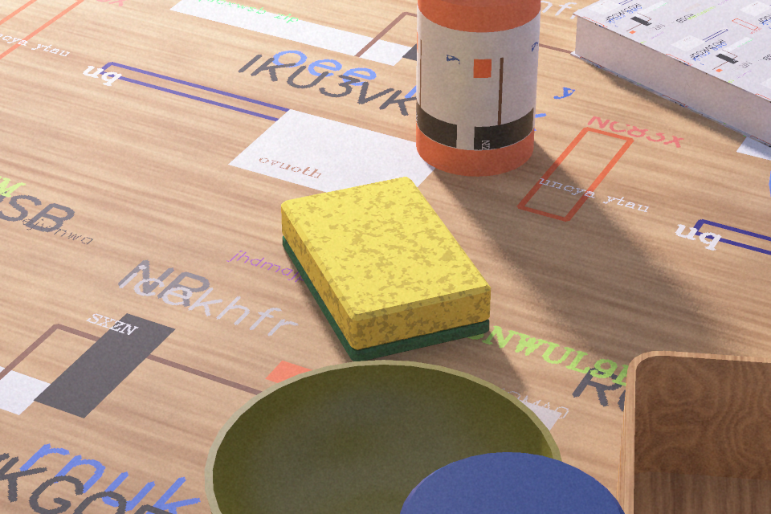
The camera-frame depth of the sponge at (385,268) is 84.1 cm.
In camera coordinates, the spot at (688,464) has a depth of 75.9 cm.
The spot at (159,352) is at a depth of 83.2 cm.
